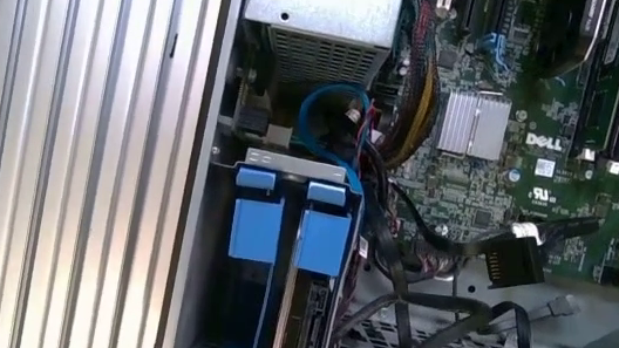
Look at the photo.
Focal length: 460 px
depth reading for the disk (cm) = 20.3
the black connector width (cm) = 1.6
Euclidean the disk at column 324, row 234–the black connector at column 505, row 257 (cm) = 8.2
